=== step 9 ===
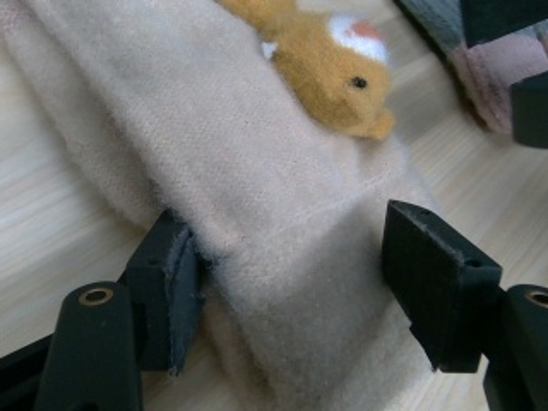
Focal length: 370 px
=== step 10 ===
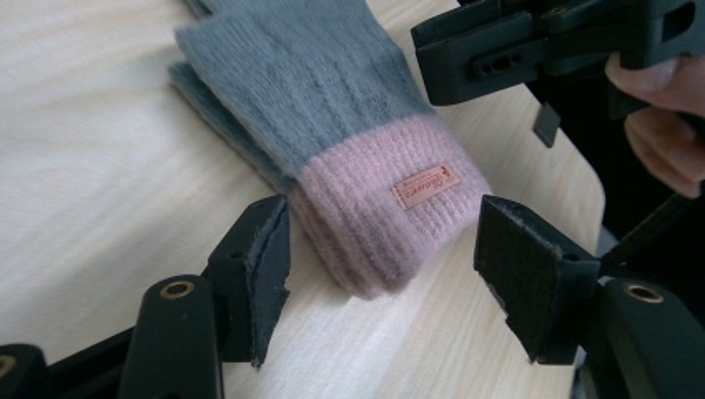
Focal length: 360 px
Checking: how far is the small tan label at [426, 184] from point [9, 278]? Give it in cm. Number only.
13.9
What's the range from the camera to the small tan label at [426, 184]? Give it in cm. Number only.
15.2
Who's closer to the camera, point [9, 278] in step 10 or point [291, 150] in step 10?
point [9, 278] in step 10
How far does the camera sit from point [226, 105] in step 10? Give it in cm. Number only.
13.8
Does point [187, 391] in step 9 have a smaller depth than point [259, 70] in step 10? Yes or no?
Yes.
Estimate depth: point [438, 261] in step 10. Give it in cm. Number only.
17.9
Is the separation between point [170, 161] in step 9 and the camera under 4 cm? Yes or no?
No.
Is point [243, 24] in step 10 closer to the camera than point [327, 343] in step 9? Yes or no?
No.
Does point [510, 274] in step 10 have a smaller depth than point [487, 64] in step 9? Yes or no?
Yes.
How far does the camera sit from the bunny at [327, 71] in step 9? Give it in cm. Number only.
8.8
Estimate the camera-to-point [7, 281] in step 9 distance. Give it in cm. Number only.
9.4
